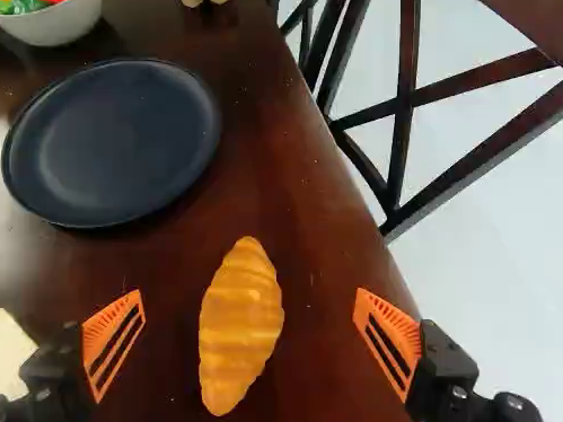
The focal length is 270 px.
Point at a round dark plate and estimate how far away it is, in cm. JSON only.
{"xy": [116, 138], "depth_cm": 32.6}
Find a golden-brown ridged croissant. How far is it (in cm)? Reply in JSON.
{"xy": [242, 310], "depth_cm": 20.1}
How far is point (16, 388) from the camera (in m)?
0.20
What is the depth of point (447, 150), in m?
1.20
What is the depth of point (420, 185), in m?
1.13
